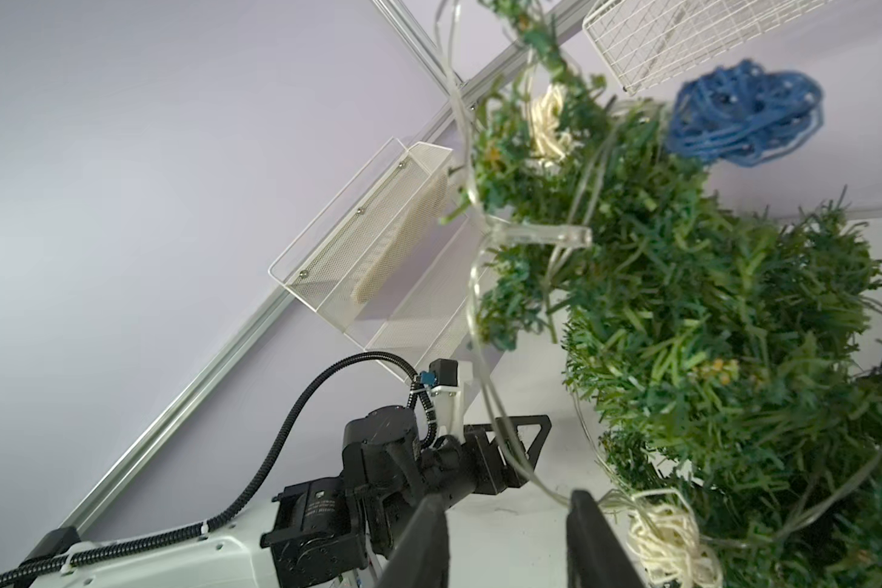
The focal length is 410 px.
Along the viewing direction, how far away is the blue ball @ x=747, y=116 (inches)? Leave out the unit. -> 3.7
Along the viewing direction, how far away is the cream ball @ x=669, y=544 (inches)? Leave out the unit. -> 6.5
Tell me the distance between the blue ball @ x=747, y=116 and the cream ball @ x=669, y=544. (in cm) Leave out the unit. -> 15.3
